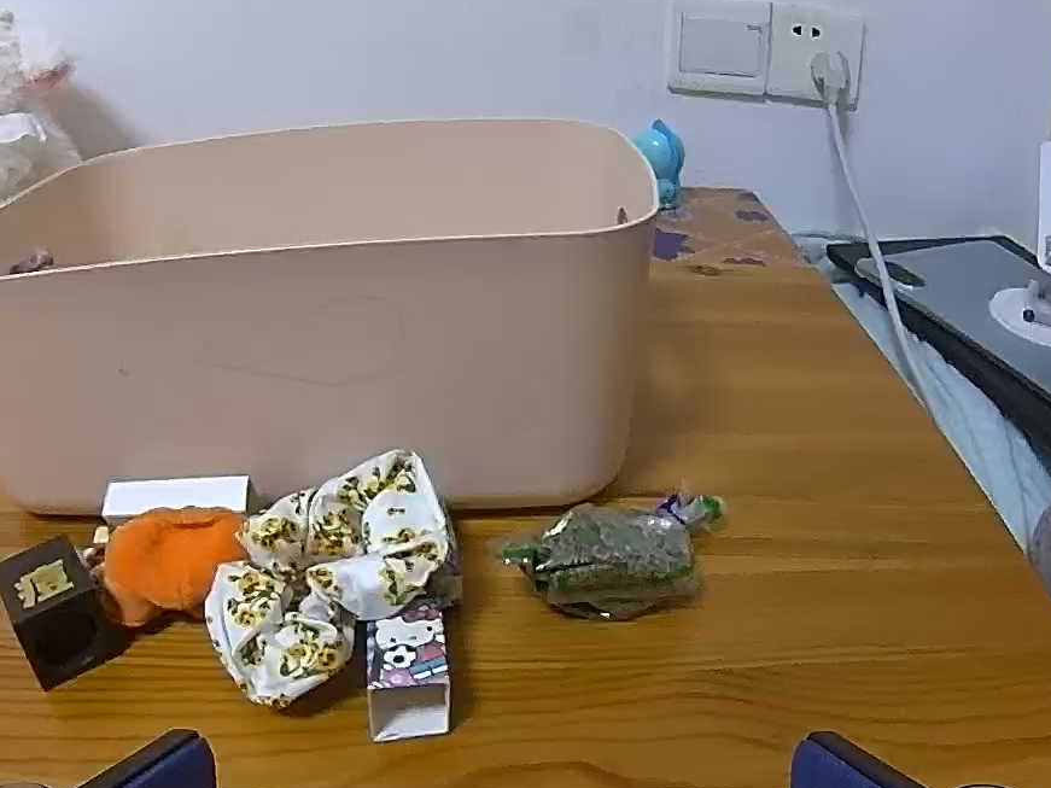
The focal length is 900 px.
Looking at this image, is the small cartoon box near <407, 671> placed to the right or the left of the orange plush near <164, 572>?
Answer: right
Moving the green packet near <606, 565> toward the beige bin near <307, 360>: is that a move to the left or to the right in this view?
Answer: left
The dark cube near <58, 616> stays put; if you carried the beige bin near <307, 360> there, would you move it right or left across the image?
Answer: left
